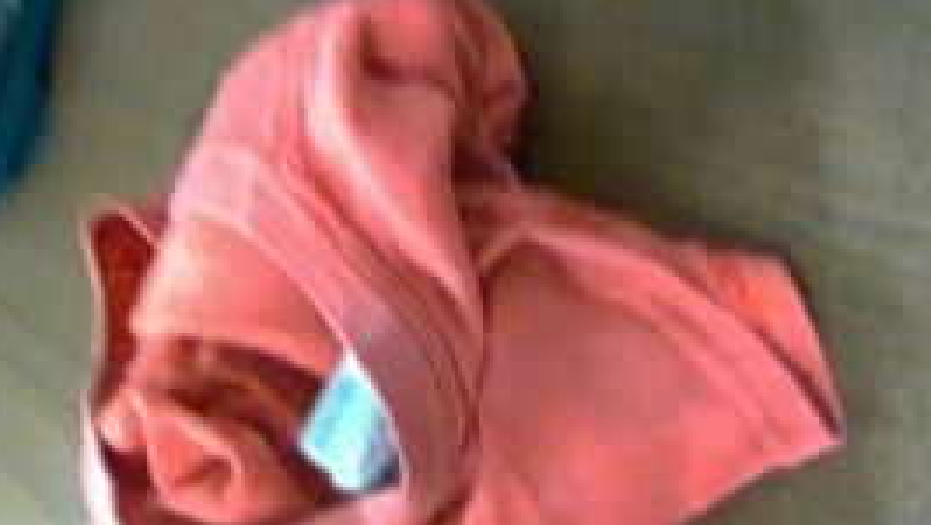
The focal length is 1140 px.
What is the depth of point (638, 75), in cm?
30.8
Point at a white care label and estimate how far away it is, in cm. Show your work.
Position in the image: (351, 432)
Endpoints: (323, 389), (373, 489)
Span in the image = √((373 − 323)² + (489 − 389)²) = 112 px
Actual span ≈ 2.9 cm
Distance from the camera = focal length × actual span / span in the image = 1140 × 2.9 / 112 = 29.5 cm
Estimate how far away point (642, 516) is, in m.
0.265
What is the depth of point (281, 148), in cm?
31.8
